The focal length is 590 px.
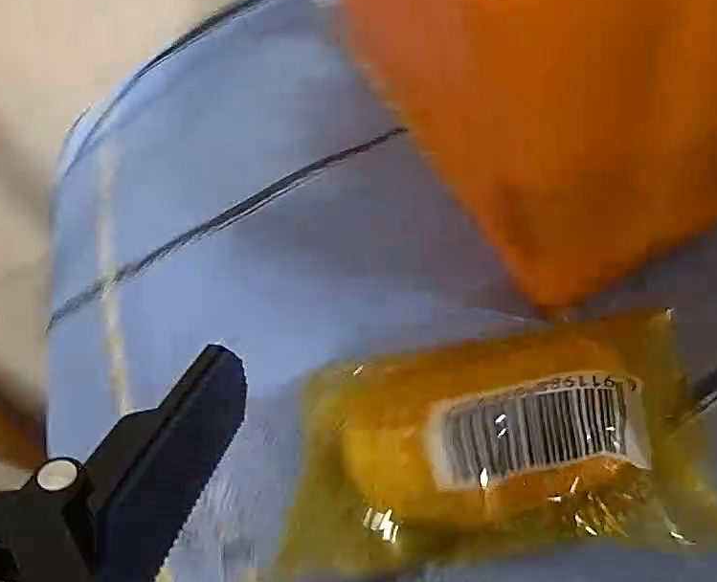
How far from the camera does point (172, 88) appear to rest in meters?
0.332

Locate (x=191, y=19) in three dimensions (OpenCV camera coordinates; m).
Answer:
(-0.113, -0.165, 0.337)

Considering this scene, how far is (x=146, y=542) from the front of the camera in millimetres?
81

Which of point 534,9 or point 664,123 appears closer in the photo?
point 534,9

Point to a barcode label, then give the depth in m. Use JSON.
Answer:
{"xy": [503, 446], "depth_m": 0.145}

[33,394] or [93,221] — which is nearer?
[93,221]

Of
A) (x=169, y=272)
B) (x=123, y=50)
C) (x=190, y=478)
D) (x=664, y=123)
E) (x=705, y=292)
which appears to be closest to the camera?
(x=190, y=478)

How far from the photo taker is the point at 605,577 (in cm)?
14.3

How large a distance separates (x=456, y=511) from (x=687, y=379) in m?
0.084

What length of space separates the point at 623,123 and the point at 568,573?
12.6 centimetres

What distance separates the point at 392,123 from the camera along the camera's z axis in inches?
9.98

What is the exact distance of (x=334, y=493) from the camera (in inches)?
7.25

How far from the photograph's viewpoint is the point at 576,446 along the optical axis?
140 millimetres

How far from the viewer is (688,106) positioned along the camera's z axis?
0.131m

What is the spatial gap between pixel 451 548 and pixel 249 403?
89 millimetres

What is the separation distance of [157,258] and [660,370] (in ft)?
0.701

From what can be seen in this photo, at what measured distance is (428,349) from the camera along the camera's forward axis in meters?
0.198

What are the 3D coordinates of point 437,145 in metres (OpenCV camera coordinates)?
(0.028, -0.052, 0.205)
